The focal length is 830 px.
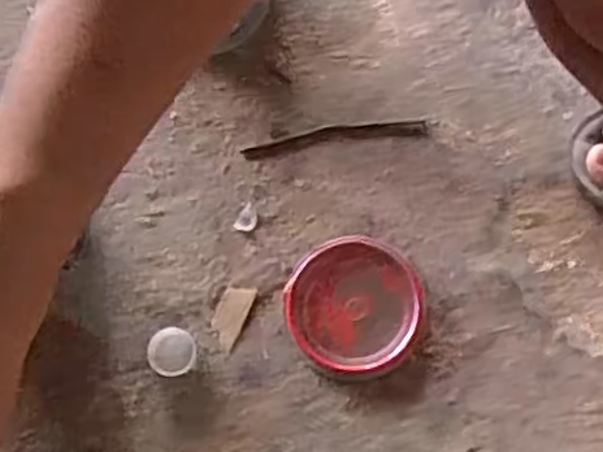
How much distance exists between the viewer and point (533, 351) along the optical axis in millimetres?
602

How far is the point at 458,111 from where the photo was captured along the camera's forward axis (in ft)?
2.168

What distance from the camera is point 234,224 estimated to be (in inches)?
25.29

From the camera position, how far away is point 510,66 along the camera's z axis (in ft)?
2.199

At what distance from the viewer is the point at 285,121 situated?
663 mm

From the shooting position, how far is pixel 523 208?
2.092 ft

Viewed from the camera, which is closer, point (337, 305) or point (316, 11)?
point (337, 305)

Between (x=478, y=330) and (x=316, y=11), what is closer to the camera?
(x=478, y=330)

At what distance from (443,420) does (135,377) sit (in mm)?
226

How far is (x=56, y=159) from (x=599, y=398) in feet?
1.465

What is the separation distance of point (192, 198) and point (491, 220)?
9.13 inches

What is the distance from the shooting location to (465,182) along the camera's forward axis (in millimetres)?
643

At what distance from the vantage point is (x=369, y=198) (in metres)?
0.639

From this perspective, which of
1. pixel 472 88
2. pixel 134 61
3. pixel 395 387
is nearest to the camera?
pixel 134 61

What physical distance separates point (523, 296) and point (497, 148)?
0.120 meters

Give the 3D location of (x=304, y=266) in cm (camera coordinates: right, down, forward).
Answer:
(0.2, 3.1, 62.3)

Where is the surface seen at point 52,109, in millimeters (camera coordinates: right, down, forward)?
(-88, -41, 297)

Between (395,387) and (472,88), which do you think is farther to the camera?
(472,88)

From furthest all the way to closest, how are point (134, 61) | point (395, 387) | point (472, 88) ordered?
point (472, 88) → point (395, 387) → point (134, 61)

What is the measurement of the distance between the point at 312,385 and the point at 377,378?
4.8cm

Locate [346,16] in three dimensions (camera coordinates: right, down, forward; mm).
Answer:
(37, -174, 687)

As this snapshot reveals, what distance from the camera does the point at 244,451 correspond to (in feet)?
1.965

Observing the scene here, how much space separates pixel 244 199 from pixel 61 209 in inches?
13.30
